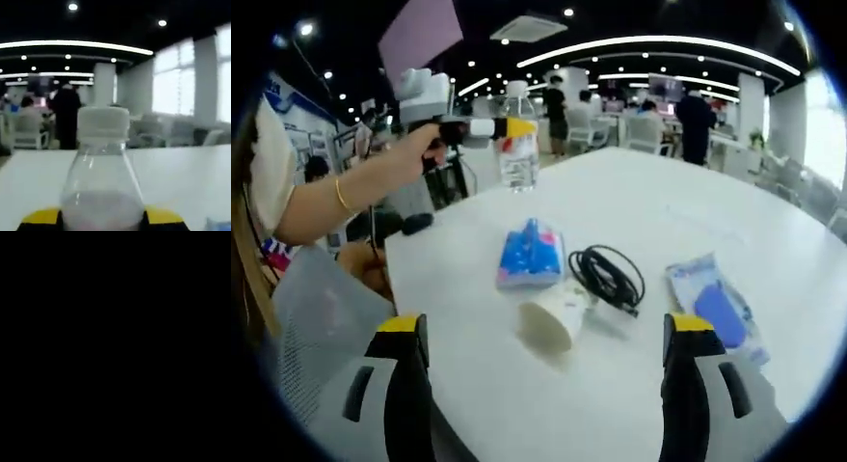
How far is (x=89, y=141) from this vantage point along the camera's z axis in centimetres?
8.7

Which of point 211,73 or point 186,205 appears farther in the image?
point 211,73

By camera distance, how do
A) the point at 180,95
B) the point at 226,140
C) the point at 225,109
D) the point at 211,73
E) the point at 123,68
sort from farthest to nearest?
the point at 123,68, the point at 180,95, the point at 211,73, the point at 225,109, the point at 226,140

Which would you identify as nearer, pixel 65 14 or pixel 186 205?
pixel 186 205

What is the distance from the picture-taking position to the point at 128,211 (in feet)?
0.253

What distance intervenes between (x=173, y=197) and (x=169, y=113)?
12.075ft

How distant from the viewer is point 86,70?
224.48 inches

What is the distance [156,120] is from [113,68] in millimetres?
3499

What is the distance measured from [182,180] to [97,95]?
517.3 centimetres

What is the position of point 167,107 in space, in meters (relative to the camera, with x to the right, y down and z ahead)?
(1.313, -0.219, 4.033)

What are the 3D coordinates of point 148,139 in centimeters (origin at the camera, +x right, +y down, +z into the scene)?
(56.4, 39.4, 271.8)

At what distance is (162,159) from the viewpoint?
88.1 centimetres

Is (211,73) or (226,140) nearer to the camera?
(226,140)

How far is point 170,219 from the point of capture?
7.5cm

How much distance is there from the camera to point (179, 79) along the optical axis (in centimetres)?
361.4

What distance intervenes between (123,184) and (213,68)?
3250mm

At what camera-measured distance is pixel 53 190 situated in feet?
1.563

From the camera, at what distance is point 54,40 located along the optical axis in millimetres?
3474

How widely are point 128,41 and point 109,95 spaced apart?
2.081 metres

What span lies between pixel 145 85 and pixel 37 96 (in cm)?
332.7

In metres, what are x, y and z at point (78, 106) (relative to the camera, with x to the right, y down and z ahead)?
(-0.571, -0.153, 2.560)

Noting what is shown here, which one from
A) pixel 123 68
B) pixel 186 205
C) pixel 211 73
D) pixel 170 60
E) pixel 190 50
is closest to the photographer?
pixel 186 205

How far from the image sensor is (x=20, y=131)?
2084mm
